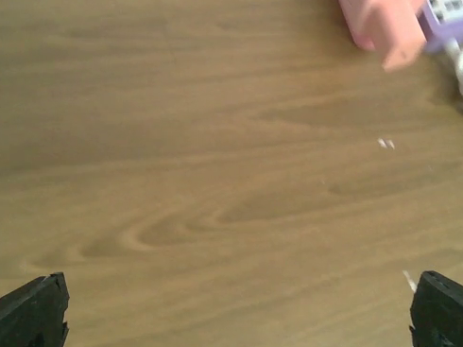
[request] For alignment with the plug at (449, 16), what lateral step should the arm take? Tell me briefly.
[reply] That's 21.0 centimetres to the right.
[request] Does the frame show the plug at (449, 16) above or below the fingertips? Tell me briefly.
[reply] In the frame, the plug at (449, 16) is above the fingertips.
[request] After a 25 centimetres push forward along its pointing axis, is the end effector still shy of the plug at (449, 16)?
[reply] Yes.
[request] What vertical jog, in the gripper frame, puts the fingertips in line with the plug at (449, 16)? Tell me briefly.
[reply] Nudge it 4.8 centimetres up.
